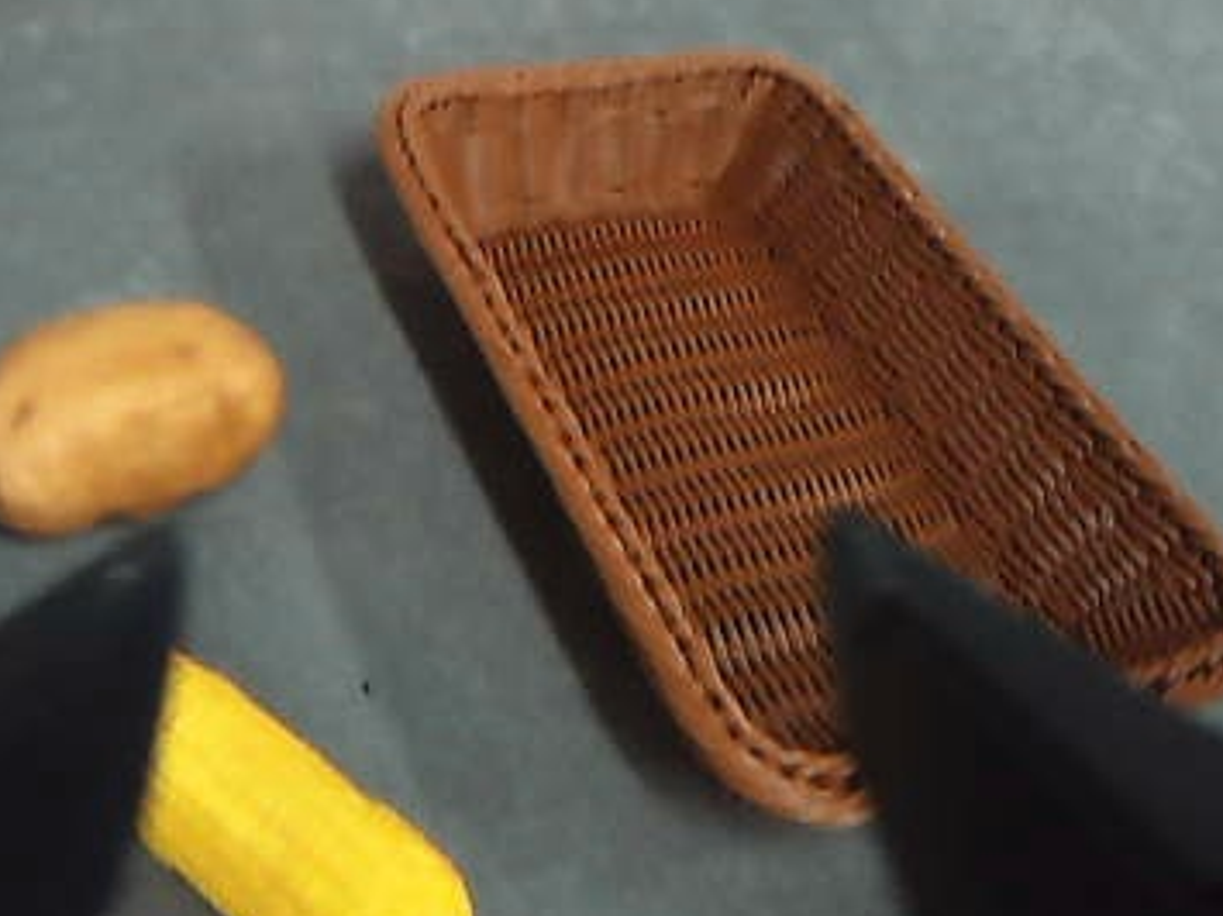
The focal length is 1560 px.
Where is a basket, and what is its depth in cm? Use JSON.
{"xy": [742, 335], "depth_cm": 57.9}
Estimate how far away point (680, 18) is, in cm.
74.7
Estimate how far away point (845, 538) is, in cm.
12.9
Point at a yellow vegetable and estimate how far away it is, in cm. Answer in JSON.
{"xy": [346, 900], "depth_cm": 35.5}
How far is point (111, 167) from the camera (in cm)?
58.1
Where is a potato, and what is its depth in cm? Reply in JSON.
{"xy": [115, 411], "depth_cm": 43.4}
